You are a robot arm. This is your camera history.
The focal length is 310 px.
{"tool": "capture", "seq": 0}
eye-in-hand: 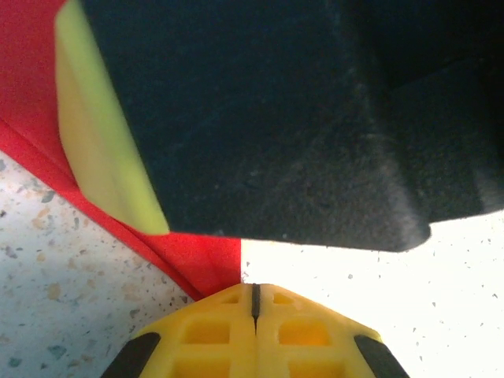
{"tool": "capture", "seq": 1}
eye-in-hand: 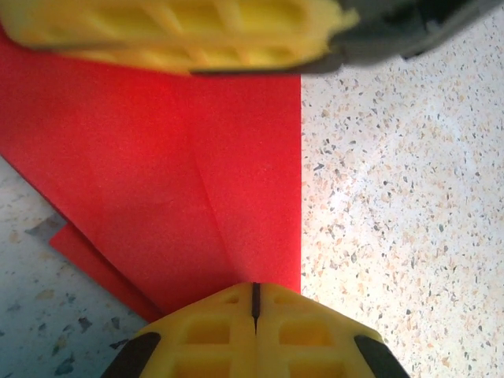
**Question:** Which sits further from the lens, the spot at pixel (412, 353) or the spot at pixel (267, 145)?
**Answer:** The spot at pixel (412, 353)

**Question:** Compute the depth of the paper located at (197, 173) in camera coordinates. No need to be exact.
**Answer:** 9 cm

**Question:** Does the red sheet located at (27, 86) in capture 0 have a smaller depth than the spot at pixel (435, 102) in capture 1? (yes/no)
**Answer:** Yes

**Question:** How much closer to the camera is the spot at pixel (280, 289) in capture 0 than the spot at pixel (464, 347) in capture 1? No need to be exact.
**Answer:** 6 cm

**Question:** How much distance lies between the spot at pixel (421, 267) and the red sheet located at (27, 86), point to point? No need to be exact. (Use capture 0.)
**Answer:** 16 cm

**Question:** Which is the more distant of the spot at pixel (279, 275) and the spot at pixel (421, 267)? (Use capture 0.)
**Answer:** The spot at pixel (421, 267)

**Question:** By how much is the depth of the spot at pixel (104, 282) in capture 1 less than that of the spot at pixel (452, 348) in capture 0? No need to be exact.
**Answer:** 7 cm

